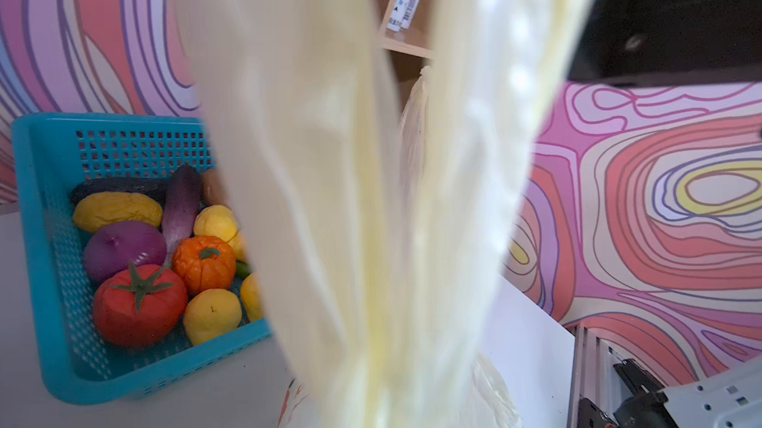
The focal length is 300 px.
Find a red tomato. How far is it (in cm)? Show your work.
Position in the image: (128, 326)
Endpoints: (119, 272), (160, 339)
Size in the image = √((160 - 119)² + (339 - 272)²) = 79 px
Real size ≈ 7.5 cm
Depth = focal length · real size / size in the image = 300 · 7.5 / 79 = 28.5 cm
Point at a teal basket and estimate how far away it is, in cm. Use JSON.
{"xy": [68, 149], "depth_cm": 37.5}
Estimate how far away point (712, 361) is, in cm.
58.2
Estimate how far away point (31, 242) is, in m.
0.251
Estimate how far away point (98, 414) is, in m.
0.272
